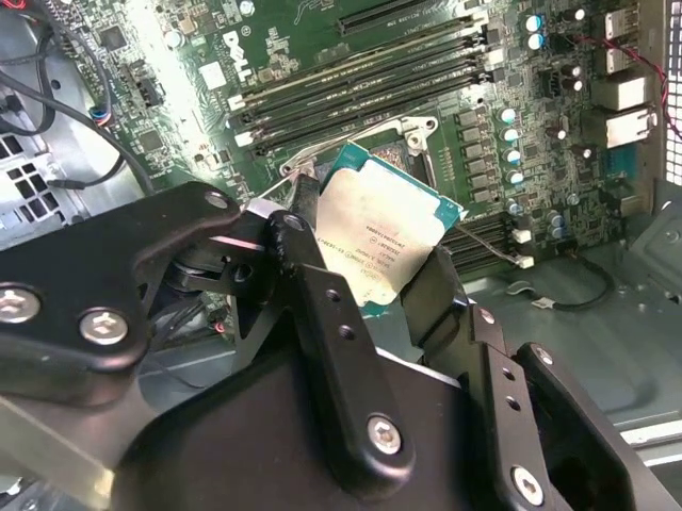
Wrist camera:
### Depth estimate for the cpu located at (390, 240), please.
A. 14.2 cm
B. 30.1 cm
A.

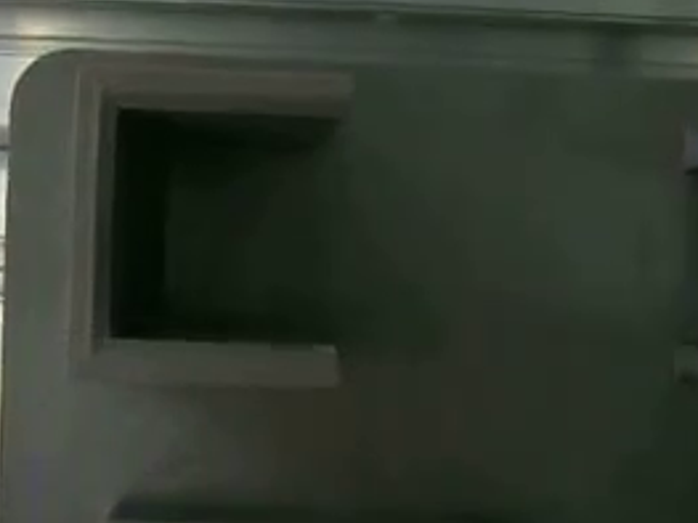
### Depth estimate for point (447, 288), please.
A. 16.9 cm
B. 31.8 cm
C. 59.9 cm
A.

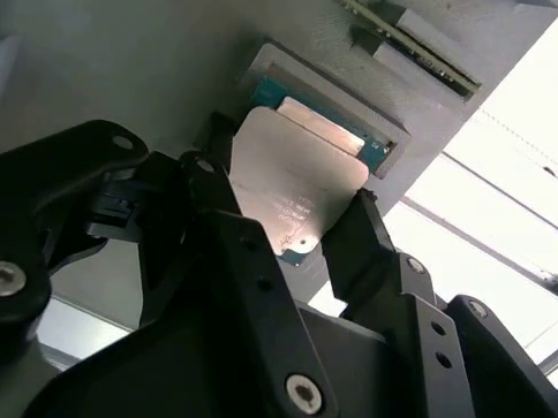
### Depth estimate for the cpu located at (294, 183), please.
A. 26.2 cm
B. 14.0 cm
B.

